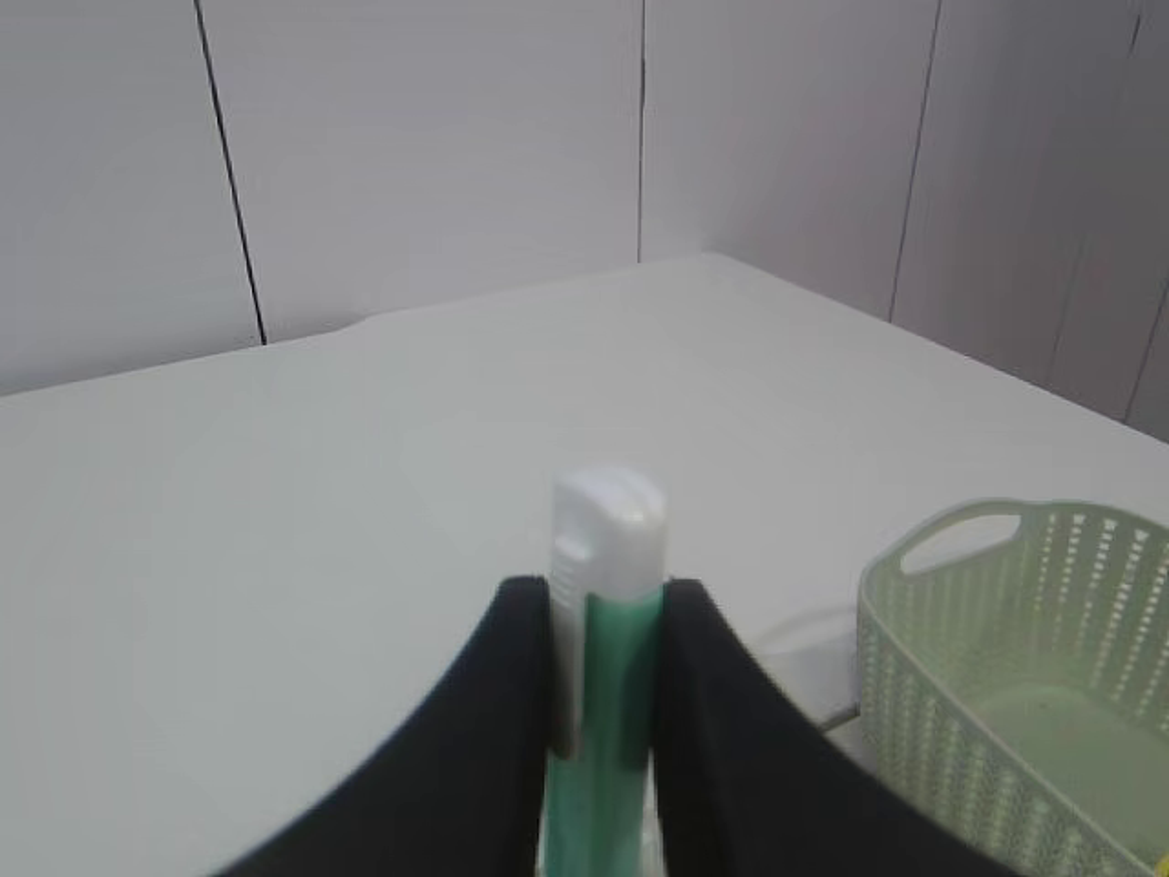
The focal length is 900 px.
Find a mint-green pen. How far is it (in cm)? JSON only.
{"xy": [607, 576], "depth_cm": 10.0}
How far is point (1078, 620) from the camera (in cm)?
40.7
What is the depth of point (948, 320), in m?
1.302
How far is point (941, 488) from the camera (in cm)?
57.9
